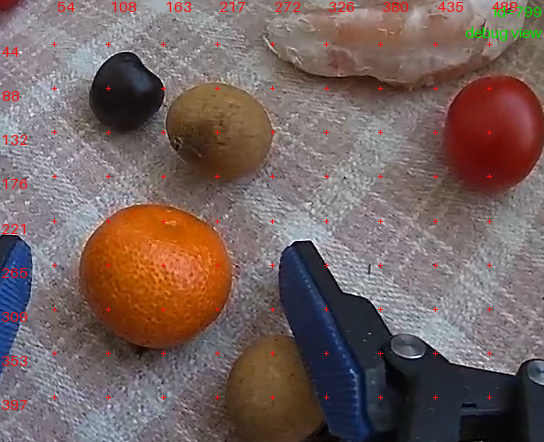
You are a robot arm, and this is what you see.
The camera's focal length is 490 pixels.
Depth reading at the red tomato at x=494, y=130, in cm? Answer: 12.5 cm
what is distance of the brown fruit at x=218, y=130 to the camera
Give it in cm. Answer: 12.8 cm
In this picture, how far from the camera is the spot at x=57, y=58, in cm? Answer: 16.3 cm
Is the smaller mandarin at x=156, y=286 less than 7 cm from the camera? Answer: No
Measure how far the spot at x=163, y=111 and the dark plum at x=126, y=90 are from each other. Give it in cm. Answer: 1.7 cm
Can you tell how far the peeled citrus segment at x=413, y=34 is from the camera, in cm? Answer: 13.9 cm
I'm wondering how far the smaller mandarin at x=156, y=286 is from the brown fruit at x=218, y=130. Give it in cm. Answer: 4.6 cm
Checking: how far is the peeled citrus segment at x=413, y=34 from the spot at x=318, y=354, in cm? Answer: 9.8 cm
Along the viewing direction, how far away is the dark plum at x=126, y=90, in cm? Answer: 14.3 cm
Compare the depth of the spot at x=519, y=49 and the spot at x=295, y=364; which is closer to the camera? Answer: The spot at x=295, y=364
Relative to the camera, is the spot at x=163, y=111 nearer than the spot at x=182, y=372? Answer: No
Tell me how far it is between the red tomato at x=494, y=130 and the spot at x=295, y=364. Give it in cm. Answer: 7.9 cm
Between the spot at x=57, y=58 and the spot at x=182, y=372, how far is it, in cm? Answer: 12.2 cm
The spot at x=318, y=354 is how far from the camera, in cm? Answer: 9.6 cm
